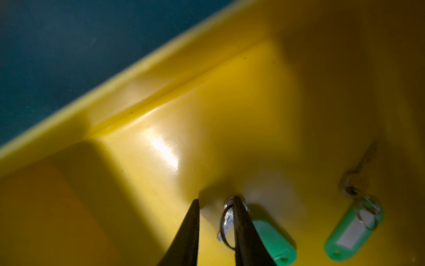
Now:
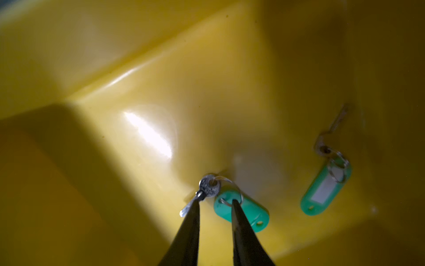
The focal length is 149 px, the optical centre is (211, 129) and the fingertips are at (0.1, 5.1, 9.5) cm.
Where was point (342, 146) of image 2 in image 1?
[371, 188]
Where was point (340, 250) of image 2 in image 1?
out of view
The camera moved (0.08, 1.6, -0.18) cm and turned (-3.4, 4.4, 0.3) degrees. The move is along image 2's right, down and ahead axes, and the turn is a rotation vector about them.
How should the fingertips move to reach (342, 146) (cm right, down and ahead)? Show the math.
In image 1: (371, 188)
Lens distortion: small, but non-square pixels can throw off triangulation
Depth by eye ≈ 10.9 cm
Right of the camera = (x − centre x) × depth / focal length = (342 − 211) × 10.9 / 149 = 9.6 cm
Down from the camera = (y − centre y) × depth / focal length = (146 − 129) × 10.9 / 149 = 1.2 cm
From the fingertips = (right, down, depth) − fingertips = (9.6, 1.2, 10.9) − (0.1, 5.1, 9.5) = (9.5, -3.9, 1.4) cm
Between the fingers? no
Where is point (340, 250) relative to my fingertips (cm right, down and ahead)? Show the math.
In image 1: out of view, so can't triangulate
Depth by eye ≈ 12.0 cm
Right of the camera ≈ 10.4 cm
Down from the camera ≈ 9.1 cm
From the fingertips = (right, down, depth) − fingertips = (10.4, 9.1, 12.0) − (0.1, 5.1, 9.5) = (10.3, 4.0, 2.5) cm
Between the fingers? no
